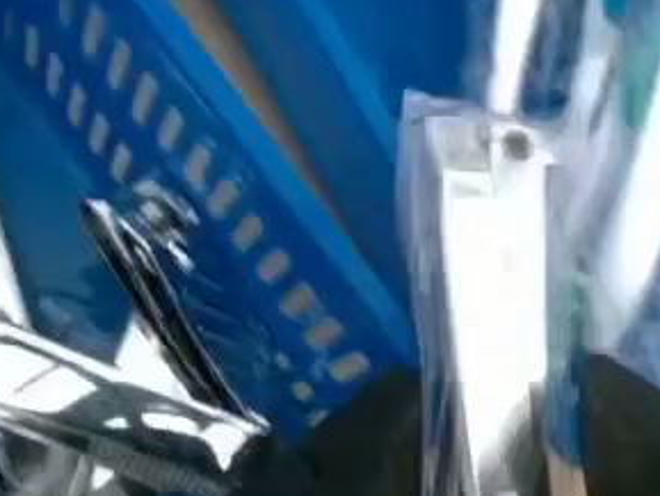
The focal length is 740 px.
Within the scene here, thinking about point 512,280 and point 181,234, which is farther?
point 181,234

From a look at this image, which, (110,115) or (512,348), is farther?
(110,115)

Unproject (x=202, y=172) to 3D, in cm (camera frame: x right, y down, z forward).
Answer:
(-2.1, -1.3, 12.7)

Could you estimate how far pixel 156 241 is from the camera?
5.80 inches

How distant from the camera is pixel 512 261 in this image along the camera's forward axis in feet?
0.36

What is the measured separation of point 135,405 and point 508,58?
104 mm

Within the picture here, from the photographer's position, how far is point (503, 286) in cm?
10.8

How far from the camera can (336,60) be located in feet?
0.39

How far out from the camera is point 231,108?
11.2 cm

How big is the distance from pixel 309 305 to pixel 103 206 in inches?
2.05

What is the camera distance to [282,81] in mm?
160

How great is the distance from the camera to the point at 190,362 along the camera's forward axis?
14.2cm

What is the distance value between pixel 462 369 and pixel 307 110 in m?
0.07

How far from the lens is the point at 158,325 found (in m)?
0.14

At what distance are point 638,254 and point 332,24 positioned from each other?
0.07m

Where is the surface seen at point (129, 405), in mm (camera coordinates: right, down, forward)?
(-33, 27, 130)

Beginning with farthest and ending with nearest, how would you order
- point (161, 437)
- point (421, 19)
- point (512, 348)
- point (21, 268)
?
point (421, 19)
point (21, 268)
point (161, 437)
point (512, 348)

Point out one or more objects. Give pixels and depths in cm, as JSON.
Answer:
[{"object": "slim shiny clipper", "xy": [480, 382], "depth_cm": 10.5}]
